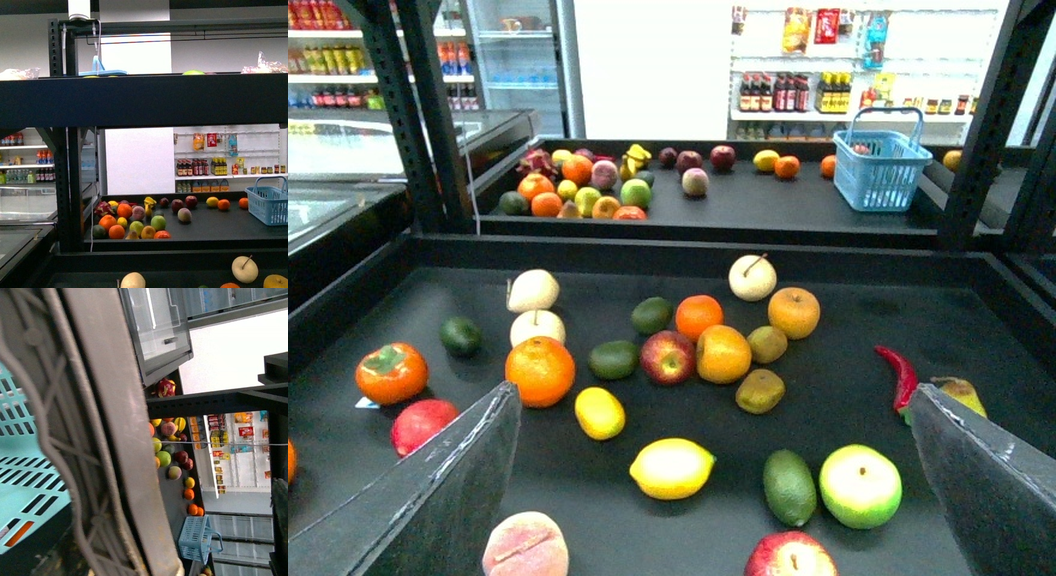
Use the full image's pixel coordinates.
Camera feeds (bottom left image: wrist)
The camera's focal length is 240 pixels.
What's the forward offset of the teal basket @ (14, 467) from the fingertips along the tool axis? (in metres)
approximately 0.142 metres
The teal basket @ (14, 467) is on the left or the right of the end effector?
left
